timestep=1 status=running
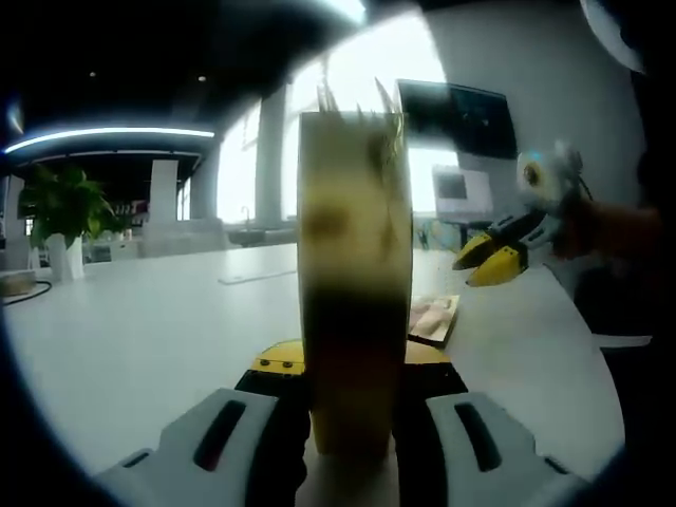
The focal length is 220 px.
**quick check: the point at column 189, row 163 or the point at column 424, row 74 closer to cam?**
the point at column 424, row 74

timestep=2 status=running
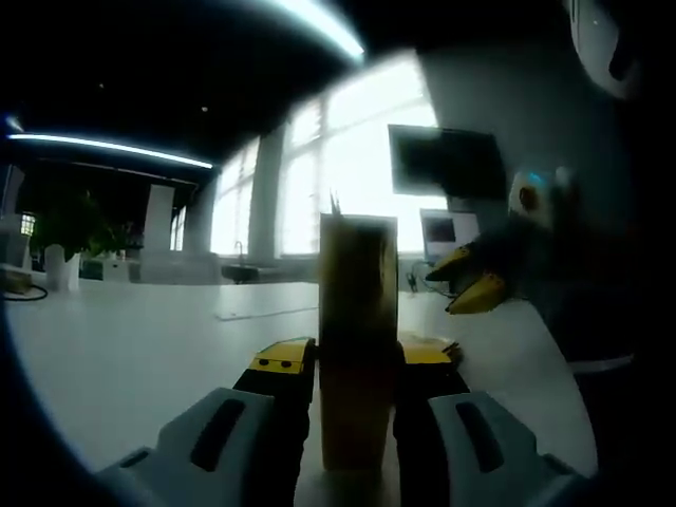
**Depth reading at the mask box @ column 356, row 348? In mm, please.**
roughly 101 millimeters

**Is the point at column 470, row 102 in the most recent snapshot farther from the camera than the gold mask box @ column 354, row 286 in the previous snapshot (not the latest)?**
yes

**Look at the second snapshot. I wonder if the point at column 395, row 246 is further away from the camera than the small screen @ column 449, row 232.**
no

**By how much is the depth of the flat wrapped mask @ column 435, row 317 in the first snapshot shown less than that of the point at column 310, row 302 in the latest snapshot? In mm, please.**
483 millimeters

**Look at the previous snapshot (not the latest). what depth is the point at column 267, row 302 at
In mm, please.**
roughly 316 millimeters

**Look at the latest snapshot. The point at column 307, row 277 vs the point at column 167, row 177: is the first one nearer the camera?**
yes

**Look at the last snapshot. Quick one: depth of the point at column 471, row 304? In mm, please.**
roughly 169 millimeters

